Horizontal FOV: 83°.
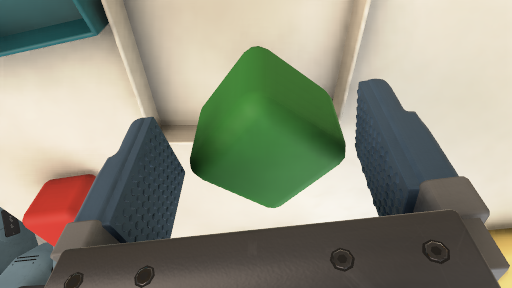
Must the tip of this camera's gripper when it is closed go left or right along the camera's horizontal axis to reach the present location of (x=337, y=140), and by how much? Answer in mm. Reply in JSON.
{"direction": "right", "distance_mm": 35}

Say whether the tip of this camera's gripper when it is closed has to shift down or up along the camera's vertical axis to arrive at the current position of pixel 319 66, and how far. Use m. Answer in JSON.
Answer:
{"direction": "up", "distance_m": 0.052}

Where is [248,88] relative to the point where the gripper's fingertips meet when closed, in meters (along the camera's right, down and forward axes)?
(-0.005, -0.017, -0.013)

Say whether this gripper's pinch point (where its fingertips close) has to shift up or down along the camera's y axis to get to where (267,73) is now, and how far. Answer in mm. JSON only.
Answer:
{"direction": "up", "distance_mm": 26}

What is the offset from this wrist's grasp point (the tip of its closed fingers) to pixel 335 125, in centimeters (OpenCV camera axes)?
(3.6, -0.4, 0.8)

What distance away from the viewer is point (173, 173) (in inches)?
5.27

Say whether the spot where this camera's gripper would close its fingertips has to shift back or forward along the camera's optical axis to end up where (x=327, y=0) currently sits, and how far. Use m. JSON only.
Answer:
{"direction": "forward", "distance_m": 0.050}

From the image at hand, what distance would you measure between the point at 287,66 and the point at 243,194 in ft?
0.23

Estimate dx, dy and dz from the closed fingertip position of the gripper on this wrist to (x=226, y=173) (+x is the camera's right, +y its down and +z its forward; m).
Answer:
(-0.015, 0.019, 0.006)

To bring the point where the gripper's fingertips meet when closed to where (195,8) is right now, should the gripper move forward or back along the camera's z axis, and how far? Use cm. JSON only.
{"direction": "forward", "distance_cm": 5.4}

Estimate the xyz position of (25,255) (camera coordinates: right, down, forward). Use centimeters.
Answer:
(-67.9, 32.8, 85.9)

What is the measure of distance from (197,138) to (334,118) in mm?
68

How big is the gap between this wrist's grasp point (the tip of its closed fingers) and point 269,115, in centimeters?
1.8

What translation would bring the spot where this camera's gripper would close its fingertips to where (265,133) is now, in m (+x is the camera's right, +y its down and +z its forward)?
(0.002, 0.001, -0.012)

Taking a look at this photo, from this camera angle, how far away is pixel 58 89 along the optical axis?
23.2 centimetres

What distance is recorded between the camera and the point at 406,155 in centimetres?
8.2

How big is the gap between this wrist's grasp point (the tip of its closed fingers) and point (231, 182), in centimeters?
2.9

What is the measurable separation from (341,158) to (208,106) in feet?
0.24

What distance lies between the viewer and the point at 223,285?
0.198ft

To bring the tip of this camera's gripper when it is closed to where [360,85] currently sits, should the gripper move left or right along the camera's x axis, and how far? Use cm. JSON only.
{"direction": "right", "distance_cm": 3.8}
